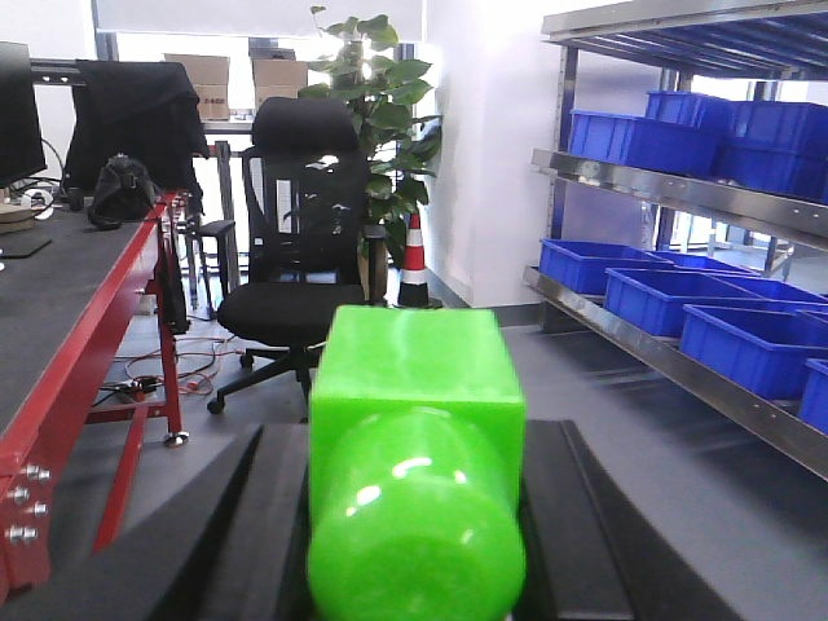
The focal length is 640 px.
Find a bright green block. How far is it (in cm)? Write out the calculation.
Position in the image: (417, 390)
Opposite edges: (309, 463), (522, 463)
Size in pixels = 522 − 309 = 213 px
Physical size ≈ 3.0 cm
Distance from the camera = focal length × physical size / size in pixels = 640 × 3.0 / 213 = 9.0 cm
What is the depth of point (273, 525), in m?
0.086
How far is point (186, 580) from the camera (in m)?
0.073
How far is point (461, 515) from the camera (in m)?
0.078
